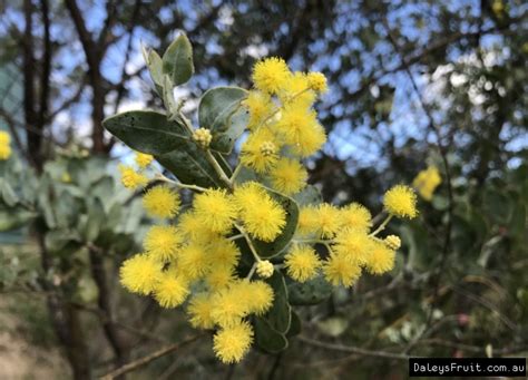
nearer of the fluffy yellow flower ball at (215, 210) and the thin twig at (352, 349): fluffy yellow flower ball
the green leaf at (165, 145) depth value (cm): 20.8
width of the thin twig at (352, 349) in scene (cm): 0.2
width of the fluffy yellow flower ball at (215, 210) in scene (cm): 1.0
